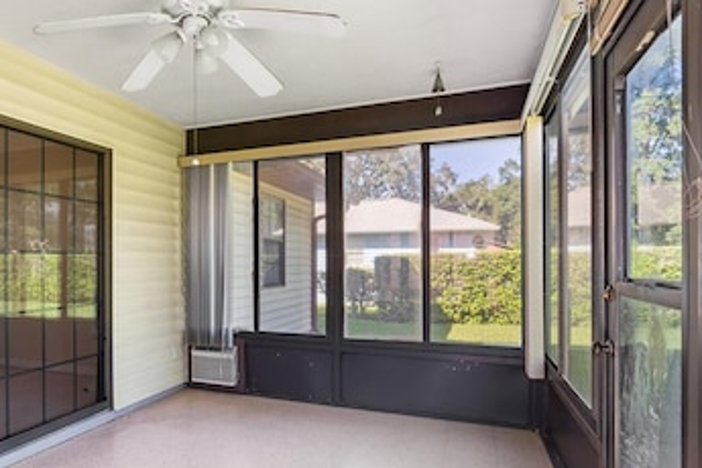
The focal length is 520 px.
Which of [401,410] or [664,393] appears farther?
[401,410]

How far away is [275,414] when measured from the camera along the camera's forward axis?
14.1ft

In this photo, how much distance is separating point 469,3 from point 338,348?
2.88 metres

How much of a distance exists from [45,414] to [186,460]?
116cm

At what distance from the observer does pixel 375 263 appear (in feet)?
15.4

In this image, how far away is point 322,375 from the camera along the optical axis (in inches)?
185

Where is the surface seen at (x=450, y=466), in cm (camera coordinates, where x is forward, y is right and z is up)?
(340, 59, -149)

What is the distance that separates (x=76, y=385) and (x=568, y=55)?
3884 mm

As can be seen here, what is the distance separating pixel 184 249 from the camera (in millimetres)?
4991

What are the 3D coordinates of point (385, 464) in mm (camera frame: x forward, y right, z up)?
(3354, 187, -1492)

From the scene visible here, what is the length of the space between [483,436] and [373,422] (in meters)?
0.81

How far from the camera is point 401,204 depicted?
469 centimetres

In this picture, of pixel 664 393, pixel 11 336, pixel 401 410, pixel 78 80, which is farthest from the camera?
pixel 401 410

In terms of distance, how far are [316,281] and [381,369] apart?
3.17 ft

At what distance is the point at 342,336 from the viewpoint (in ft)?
15.4

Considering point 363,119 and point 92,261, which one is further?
point 363,119

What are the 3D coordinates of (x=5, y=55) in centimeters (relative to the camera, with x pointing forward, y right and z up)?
(300, -220, 114)

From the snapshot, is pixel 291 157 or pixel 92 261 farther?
pixel 291 157

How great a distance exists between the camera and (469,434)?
160 inches

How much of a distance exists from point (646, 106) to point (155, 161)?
385 centimetres

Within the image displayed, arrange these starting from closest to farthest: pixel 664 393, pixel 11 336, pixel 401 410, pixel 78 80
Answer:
pixel 664 393, pixel 11 336, pixel 78 80, pixel 401 410

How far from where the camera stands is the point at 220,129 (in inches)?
200

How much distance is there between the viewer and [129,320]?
4.16 metres
